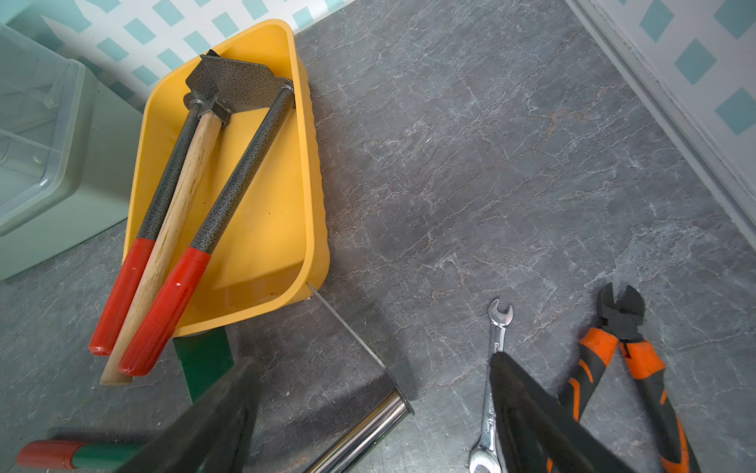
left or right from the gripper to the red grip at [163, 322]:
Left.
distance, fingertips to the thin flat blade at [336, 314]:
202 mm.
fingertip advance needed to reach the red grip at [163, 322]:
117 mm.
the storage box at [266, 229] sideways correction:
Left 139 mm.
